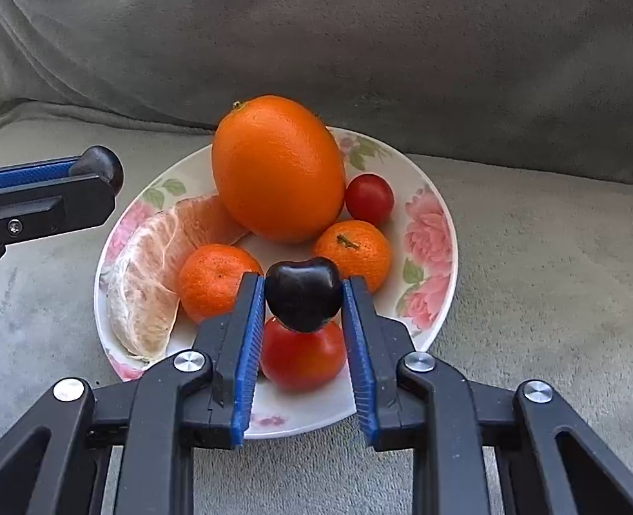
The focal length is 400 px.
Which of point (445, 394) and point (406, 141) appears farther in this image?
point (406, 141)

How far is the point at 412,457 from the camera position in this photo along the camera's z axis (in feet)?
0.486

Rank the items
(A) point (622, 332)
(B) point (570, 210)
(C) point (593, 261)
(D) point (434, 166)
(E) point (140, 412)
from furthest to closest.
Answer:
1. (D) point (434, 166)
2. (B) point (570, 210)
3. (C) point (593, 261)
4. (A) point (622, 332)
5. (E) point (140, 412)

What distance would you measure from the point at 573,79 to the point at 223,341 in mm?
211

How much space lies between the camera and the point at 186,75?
245mm

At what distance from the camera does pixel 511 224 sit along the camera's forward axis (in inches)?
8.16

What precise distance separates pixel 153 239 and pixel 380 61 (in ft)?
0.509

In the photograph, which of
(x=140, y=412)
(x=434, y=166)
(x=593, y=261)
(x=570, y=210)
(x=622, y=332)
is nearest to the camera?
(x=140, y=412)

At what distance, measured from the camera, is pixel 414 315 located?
16.0cm

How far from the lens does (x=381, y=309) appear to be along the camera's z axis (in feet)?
0.575

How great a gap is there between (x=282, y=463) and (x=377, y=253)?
10.1cm

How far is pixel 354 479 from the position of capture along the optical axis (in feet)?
0.480

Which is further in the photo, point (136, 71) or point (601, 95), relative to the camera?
point (136, 71)

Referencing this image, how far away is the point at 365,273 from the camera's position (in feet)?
0.563

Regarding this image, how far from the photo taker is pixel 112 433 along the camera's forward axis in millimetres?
69

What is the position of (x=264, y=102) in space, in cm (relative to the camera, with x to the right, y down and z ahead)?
(-2.4, -7.1, 17.3)

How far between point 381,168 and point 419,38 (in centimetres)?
7.4

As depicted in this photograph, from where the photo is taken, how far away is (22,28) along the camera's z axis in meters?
0.255

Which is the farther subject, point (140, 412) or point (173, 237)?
point (173, 237)

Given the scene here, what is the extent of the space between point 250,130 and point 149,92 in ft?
0.542

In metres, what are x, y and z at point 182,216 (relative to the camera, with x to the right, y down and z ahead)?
(-0.069, -0.020, 0.195)

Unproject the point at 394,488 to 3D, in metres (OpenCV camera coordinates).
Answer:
(0.032, 0.096, 0.141)

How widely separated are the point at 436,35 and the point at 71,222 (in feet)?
0.626
